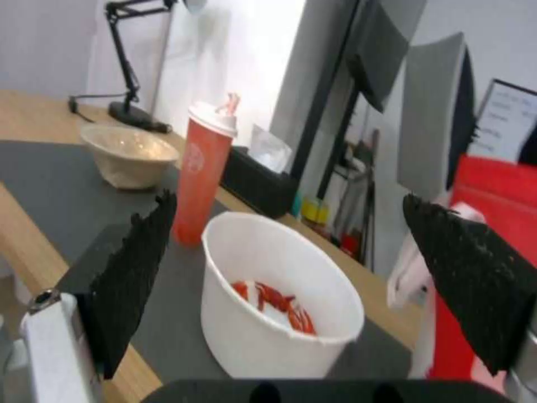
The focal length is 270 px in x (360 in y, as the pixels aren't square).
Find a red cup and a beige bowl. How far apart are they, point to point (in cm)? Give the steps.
Red cup: at (211, 132), depth ≈ 44.3 cm
Beige bowl: at (133, 158), depth ≈ 51.8 cm
Gap in the image plane ≈ 16.8 cm
Depth gap = 51.8 − 44.3 = 7.5 cm
Straight-line distance = √(gap in the image plane² + depth gap²) = √(16.8² + 7.5²) = 18.4 cm
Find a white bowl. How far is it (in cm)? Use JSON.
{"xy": [249, 247], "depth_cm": 47.1}
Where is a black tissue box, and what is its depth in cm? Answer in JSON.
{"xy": [269, 192], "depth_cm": 76.2}
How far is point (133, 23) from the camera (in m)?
1.11
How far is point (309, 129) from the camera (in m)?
1.00
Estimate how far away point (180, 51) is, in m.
1.07
